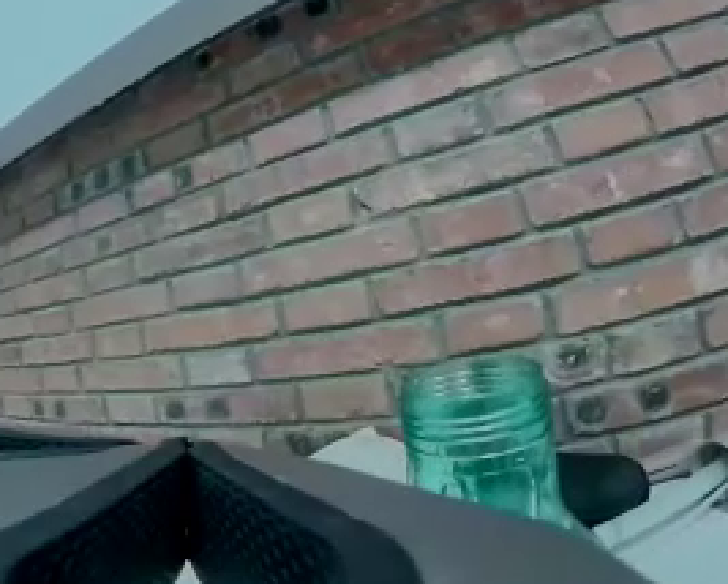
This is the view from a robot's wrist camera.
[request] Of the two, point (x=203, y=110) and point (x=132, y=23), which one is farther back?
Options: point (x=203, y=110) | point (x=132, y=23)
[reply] point (x=203, y=110)
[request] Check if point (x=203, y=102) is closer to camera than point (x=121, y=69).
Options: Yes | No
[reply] No
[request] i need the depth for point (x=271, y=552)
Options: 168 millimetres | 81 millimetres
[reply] 81 millimetres
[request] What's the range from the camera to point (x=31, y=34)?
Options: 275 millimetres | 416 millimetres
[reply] 416 millimetres
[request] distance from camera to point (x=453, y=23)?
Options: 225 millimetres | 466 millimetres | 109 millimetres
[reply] 466 millimetres
